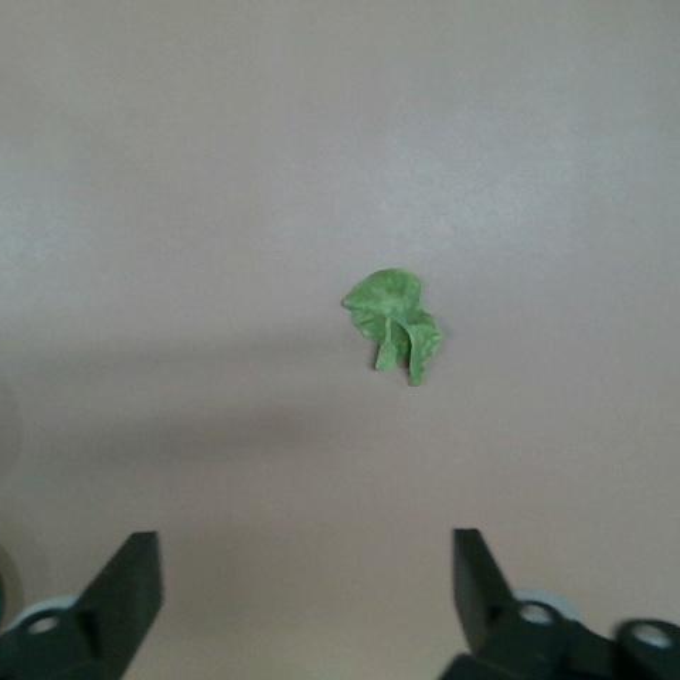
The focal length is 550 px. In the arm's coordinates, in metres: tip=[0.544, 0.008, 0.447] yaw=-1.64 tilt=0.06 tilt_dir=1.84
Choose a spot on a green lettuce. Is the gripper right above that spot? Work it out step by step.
Green lettuce: pixel (388, 315)
Going straight down, the gripper lands at: (350, 341)
Offset right in the image ≈ 0.041 m
Offset up in the image ≈ 0.032 m
Image right, in the arm's axes = (cos(yaw), sin(yaw)) = (cos(-1.64), sin(-1.64)) = (-0.069, -0.998)
Image up, in the arm's axes = (-sin(yaw), cos(yaw)) = (0.998, -0.069)
Move = offset right × image right + offset up × image up = 0.041 × (-0.069, -0.998) + 0.032 × (0.998, -0.069) = (0.029, -0.043) m
Target = tip + move = (0.544, 0.008) + (0.029, -0.043) = (0.573, -0.035) m
Distance to move = √(0.029² + (-0.043)²) = 0.052 m
Lined up (within 0.02 m)? 0.052 ≥ 0.02, so no
